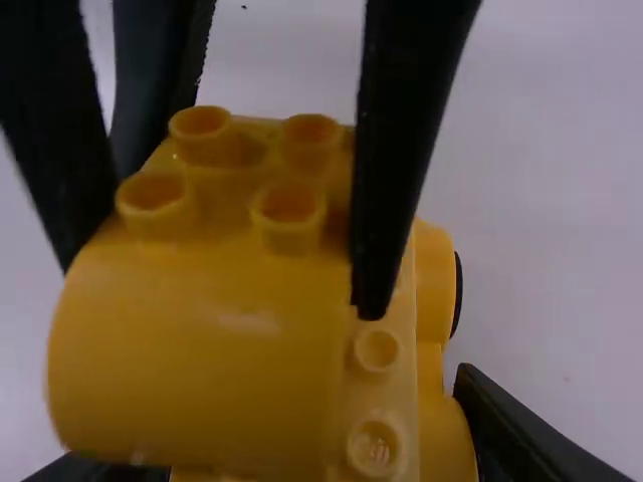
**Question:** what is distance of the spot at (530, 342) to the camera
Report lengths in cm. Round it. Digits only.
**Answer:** 12

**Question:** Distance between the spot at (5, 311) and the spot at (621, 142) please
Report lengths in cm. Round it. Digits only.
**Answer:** 25

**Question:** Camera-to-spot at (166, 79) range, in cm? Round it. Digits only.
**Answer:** 6

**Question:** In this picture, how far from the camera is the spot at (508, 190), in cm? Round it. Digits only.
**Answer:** 15

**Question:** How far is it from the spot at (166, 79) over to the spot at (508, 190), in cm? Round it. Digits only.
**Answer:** 13

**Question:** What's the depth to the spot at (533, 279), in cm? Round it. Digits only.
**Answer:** 13

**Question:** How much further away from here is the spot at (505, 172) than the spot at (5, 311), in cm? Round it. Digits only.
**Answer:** 4

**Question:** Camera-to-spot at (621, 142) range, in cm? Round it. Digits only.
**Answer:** 17

